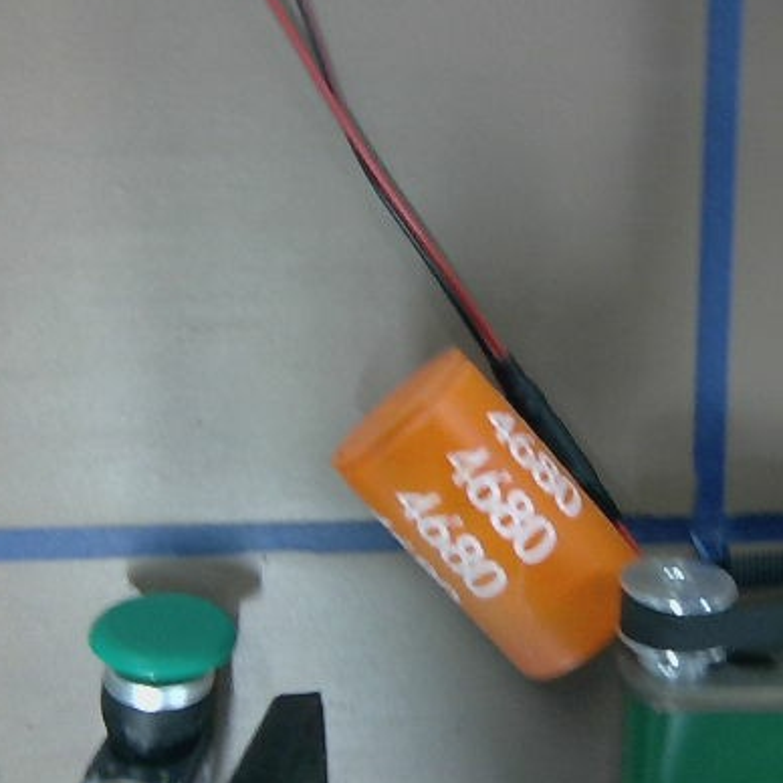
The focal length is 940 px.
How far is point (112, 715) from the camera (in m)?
0.253
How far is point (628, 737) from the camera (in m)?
0.230
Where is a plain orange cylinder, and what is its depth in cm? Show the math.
Position in the image: (446, 463)
Edge pixels: (387, 396), (604, 646)
Apparent size = √((604 − 387)² + (646 − 396)²) = 331 px
Actual size ≈ 8.6 cm
Depth = focal length × actual size ÷ apparent size = 940 × 8.6 ÷ 331 = 24.4 cm
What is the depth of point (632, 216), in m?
0.269
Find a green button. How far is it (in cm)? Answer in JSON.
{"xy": [158, 638], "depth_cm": 25.3}
